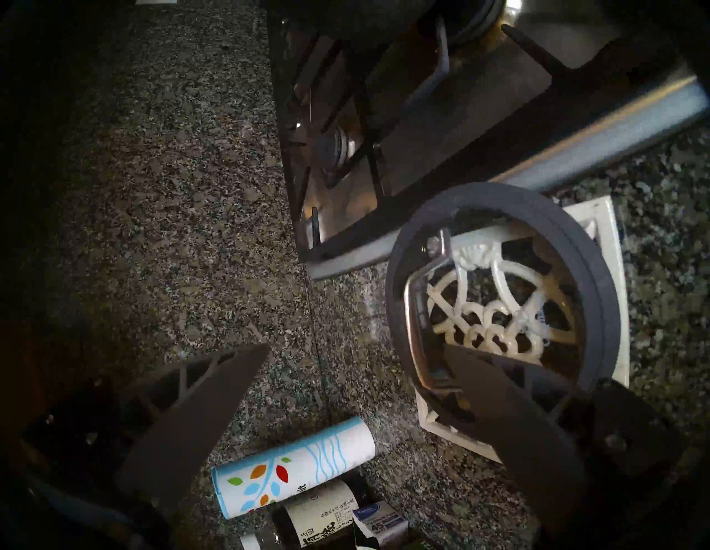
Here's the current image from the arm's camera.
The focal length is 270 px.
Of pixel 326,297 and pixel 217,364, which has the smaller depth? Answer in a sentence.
For pixel 326,297 versus pixel 217,364, closer to the camera is pixel 217,364.
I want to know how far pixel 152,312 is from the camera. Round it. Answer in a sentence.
The camera is separated from pixel 152,312 by 38 centimeters.
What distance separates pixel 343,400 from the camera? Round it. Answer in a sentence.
The depth at pixel 343,400 is 43 centimeters.
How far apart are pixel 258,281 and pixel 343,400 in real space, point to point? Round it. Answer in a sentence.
A straight line from pixel 258,281 to pixel 343,400 would be 25 centimeters long.
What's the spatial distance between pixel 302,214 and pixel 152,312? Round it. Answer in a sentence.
The distance separating pixel 302,214 and pixel 152,312 is roughly 28 centimeters.
